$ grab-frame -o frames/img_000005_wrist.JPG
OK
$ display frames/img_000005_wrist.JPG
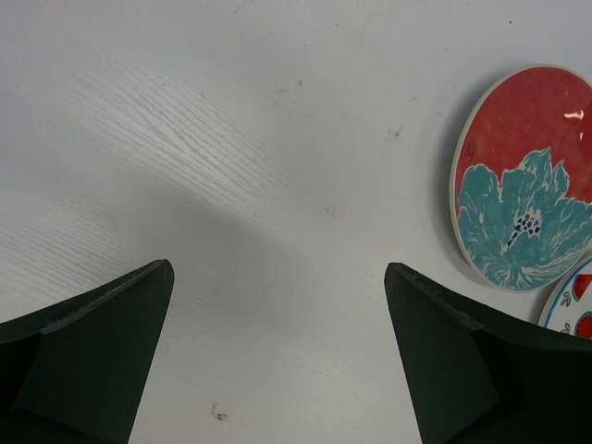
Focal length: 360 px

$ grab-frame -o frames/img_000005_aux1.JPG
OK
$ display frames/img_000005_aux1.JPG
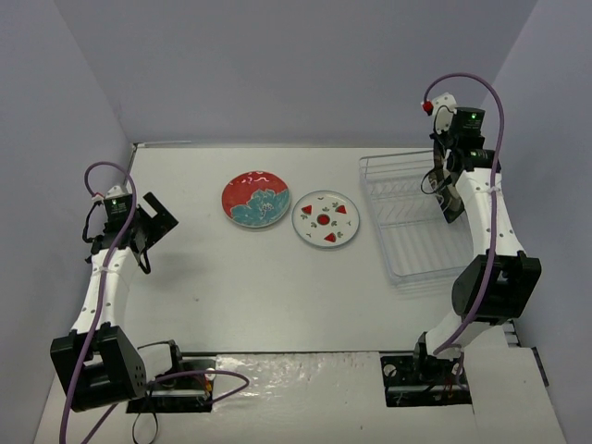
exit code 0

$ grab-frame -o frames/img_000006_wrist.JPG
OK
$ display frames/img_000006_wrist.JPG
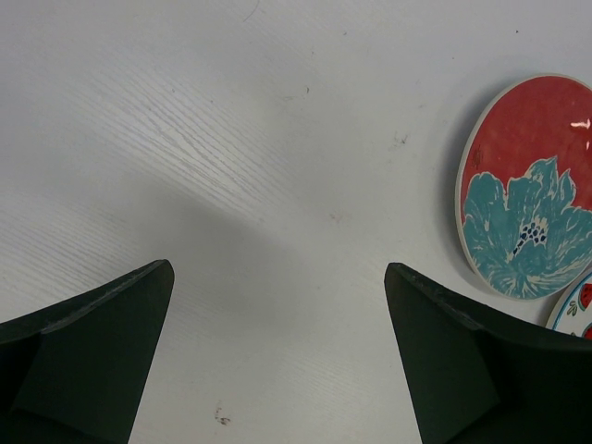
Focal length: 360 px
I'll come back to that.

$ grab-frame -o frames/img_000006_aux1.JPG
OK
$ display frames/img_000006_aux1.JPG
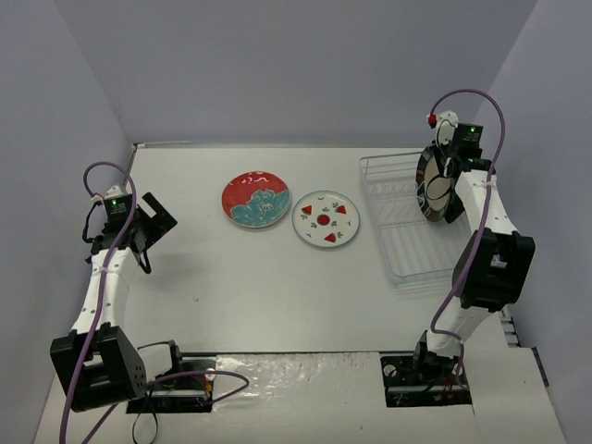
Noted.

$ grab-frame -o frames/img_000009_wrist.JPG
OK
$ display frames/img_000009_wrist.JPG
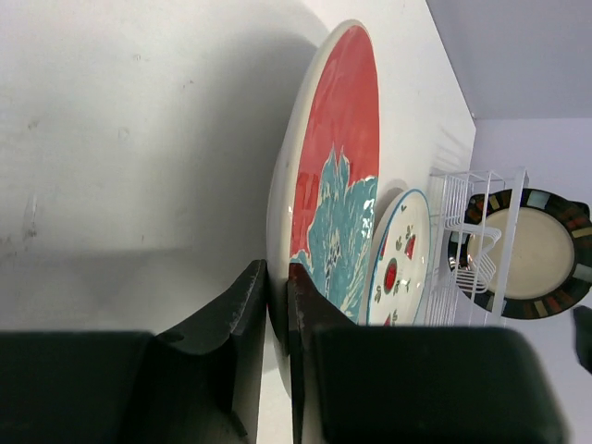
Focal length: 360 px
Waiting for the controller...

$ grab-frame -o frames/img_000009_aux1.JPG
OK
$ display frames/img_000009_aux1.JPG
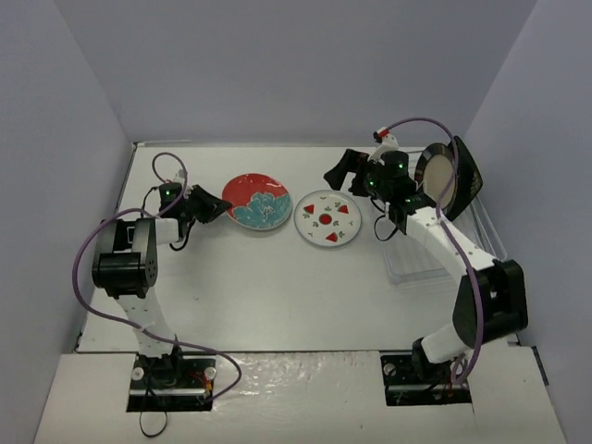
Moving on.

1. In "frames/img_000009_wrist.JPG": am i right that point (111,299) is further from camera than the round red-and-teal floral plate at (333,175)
No.
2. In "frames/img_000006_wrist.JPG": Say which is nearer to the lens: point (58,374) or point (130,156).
Point (58,374).
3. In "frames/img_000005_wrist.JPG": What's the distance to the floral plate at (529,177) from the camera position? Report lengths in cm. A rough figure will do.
About 36 centimetres.
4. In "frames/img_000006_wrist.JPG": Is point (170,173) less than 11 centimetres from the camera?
No.
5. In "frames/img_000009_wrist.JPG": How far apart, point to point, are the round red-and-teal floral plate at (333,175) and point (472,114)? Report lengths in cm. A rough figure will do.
About 72 centimetres.
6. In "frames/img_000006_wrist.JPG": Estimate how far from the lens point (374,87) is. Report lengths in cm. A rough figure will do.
About 29 centimetres.
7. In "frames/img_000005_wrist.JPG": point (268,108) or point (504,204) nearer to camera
Point (268,108).
